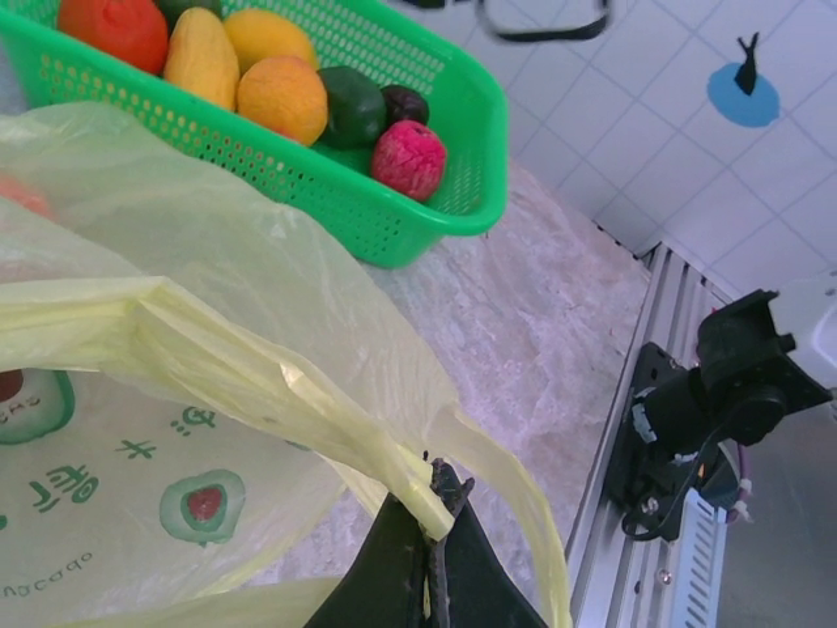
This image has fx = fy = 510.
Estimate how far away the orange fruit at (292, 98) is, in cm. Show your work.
Actual span ≈ 6.9 cm
Edges: (245, 74), (328, 116)
Span in the image = √((328 − 245)² + (116 − 74)²) = 93 px
Depth = focal length × actual span / span in the image = 510 × 6.9 / 93 = 37.8 cm
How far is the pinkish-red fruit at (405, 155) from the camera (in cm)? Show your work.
Actual span ≈ 6.2 cm
Edges: (377, 141), (442, 174)
Span in the image = √((442 − 377)² + (174 − 141)²) = 73 px
Depth = focal length × actual span / span in the image = 510 × 6.2 / 73 = 43.3 cm
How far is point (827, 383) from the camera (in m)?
0.33
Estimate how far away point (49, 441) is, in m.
0.23
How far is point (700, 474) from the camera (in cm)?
45.7
